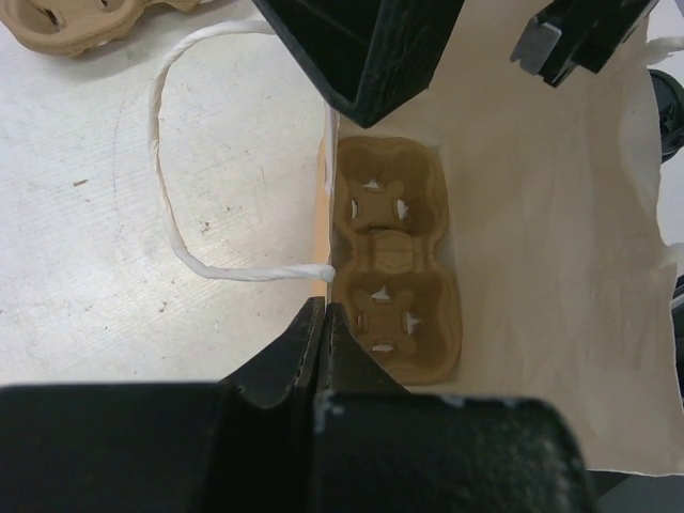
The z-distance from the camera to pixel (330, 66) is 7.7 cm.
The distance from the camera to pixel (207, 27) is 36.2 cm.
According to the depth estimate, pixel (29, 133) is 35.7 cm from the camera.
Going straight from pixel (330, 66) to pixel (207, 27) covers 35.0 cm.
